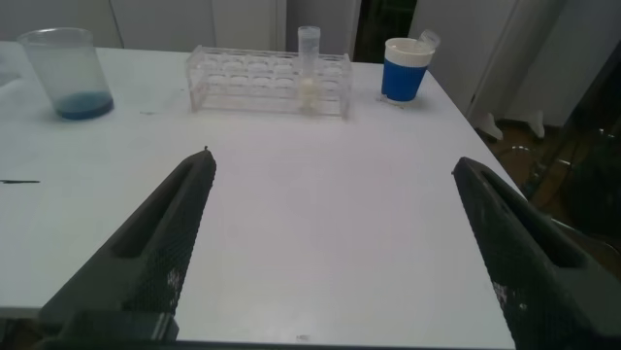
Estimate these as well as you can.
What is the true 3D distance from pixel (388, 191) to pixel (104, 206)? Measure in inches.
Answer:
Around 12.1 in.
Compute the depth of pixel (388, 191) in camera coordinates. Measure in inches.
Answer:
Around 14.4 in.
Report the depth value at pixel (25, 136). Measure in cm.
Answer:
Around 40.6 cm.
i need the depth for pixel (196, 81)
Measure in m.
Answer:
Around 0.470 m.
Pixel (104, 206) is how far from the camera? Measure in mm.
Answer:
Around 323 mm.
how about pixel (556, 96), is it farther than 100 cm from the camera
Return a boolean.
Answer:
True
